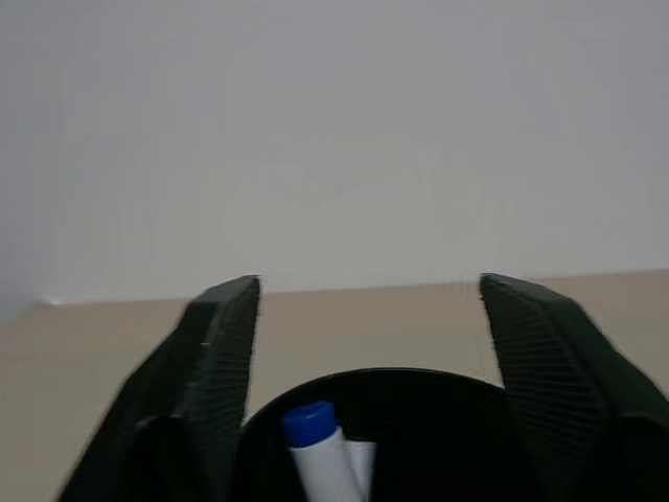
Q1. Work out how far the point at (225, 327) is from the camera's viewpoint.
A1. around 0.072 meters

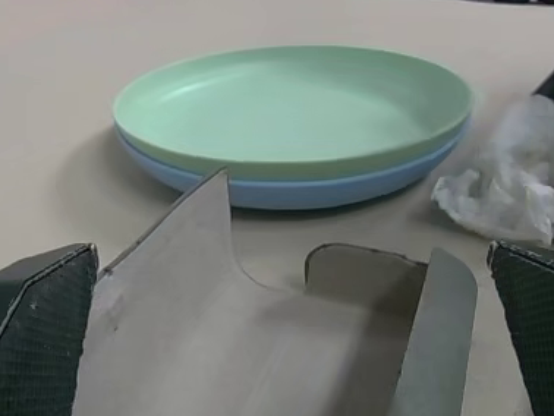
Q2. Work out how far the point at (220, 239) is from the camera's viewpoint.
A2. around 0.209 meters

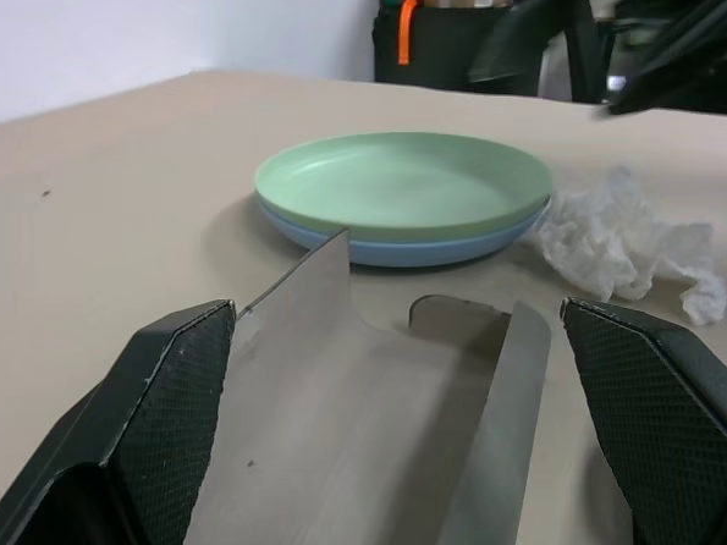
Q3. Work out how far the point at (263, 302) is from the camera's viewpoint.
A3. around 0.159 meters

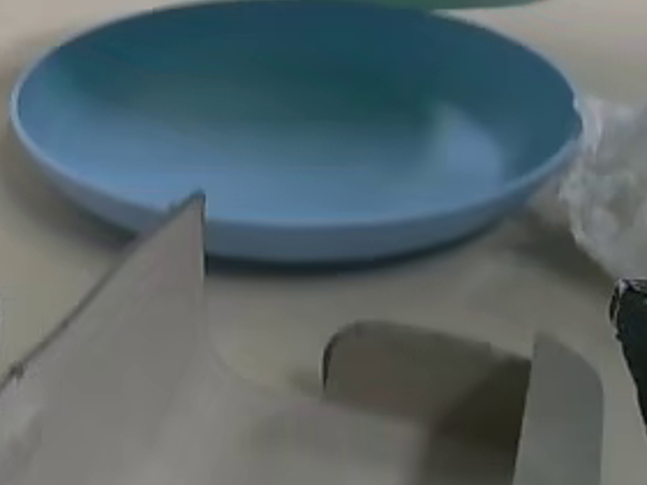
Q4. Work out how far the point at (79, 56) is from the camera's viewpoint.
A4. around 0.335 meters

